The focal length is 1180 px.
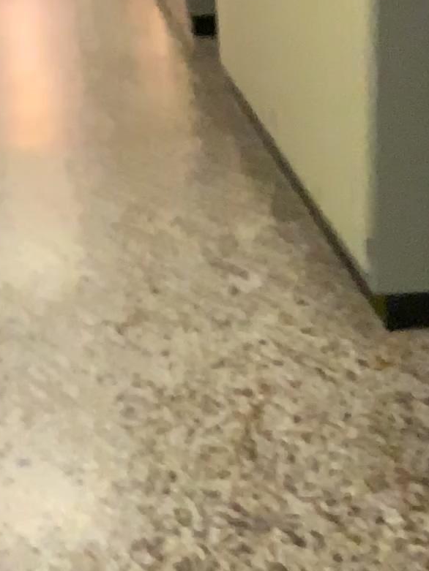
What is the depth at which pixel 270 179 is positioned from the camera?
395cm

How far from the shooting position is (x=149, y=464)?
2.40 meters

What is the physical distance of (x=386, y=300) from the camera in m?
2.84

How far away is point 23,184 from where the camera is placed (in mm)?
4130

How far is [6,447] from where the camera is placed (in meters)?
2.50

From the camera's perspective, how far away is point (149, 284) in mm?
3258

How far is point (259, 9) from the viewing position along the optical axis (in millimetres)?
3910

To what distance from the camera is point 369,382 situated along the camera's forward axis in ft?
8.68

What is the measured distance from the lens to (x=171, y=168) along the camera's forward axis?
4.18 metres
